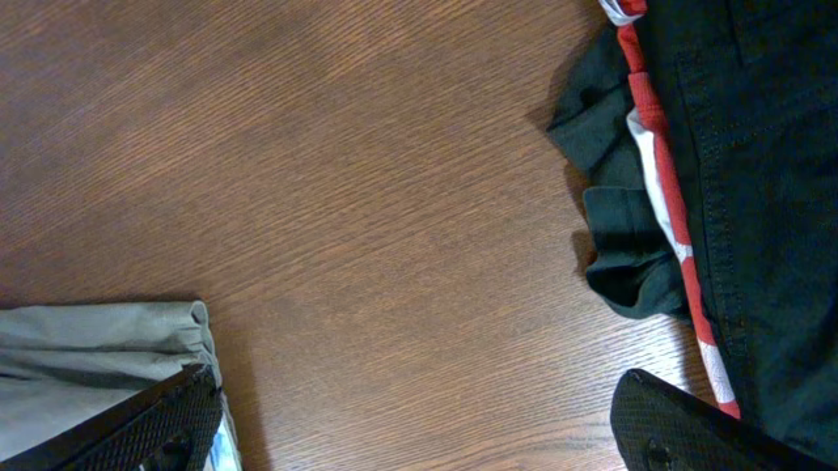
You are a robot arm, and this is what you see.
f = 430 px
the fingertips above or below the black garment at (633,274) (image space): Below
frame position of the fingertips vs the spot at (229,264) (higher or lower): Lower
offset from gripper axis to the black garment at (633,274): Right by 12.3 cm; down by 4.9 cm
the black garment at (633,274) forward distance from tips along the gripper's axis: 13.8 cm
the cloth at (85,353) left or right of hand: Left
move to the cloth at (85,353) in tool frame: Left by 23.8 cm; down by 13.3 cm; forward by 16.6 cm
